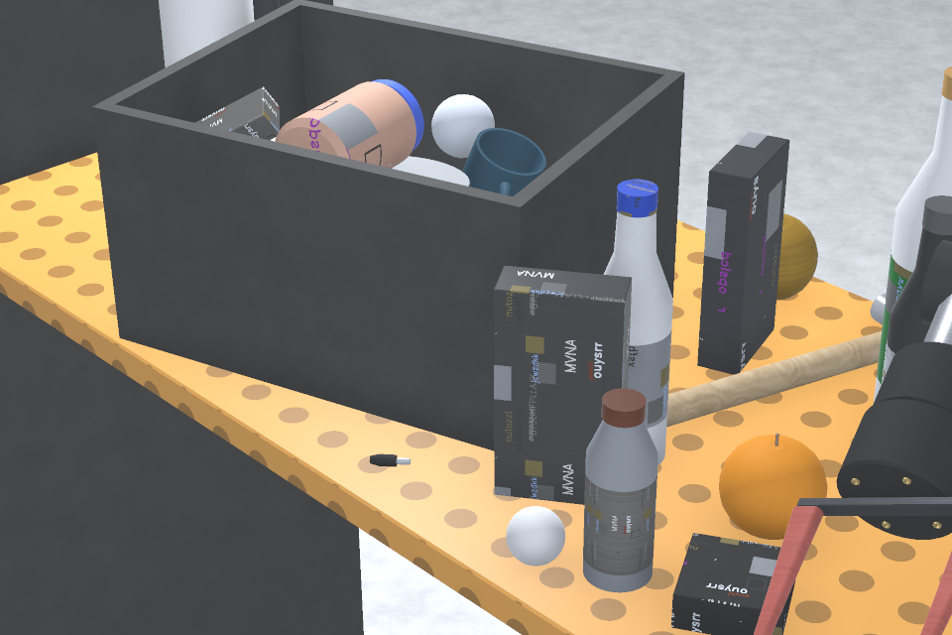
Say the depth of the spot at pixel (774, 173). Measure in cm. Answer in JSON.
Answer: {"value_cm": 150}
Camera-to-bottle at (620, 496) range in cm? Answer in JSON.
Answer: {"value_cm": 124}
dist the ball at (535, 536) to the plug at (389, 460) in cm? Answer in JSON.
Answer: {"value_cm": 18}
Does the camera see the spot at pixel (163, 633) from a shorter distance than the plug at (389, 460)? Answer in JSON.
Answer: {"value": false}
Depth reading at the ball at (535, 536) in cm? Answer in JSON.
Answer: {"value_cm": 129}
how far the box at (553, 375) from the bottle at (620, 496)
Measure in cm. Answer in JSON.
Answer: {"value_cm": 12}
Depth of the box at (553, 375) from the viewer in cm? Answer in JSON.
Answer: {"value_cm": 133}
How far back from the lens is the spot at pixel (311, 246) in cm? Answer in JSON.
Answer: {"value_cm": 144}
